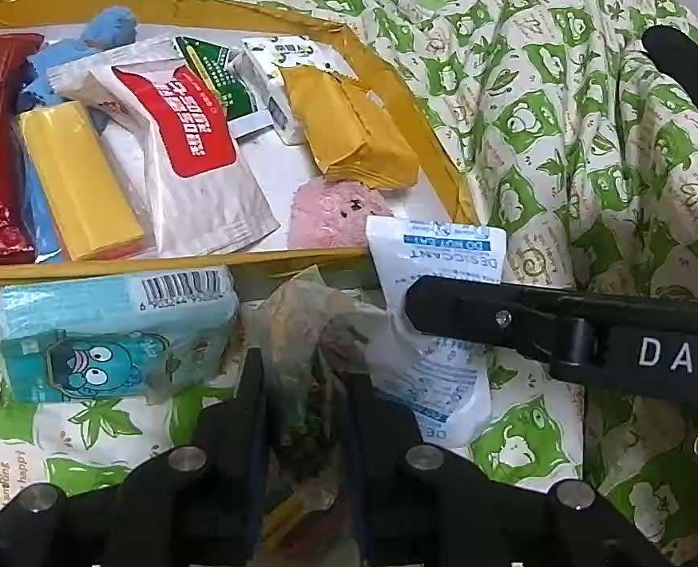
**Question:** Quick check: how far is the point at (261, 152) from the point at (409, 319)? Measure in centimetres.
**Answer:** 13.8 cm.

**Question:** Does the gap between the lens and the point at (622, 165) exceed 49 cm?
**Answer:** No.

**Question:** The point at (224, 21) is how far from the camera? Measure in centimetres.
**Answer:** 27.2 cm.

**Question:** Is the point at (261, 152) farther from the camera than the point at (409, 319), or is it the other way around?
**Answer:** The point at (261, 152).

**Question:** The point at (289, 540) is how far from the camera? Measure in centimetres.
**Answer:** 15.9 cm.

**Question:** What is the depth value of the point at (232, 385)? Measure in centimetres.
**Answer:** 19.2 cm.

